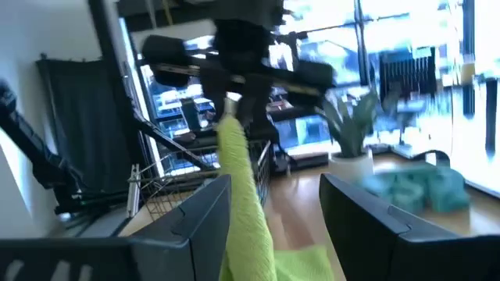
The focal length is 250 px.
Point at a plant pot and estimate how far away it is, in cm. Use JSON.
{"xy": [349, 168], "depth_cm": 56.9}
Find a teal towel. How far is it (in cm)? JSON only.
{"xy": [417, 184], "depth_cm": 47.4}
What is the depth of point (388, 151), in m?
0.780
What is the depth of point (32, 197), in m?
2.589
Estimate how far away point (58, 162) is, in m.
0.732
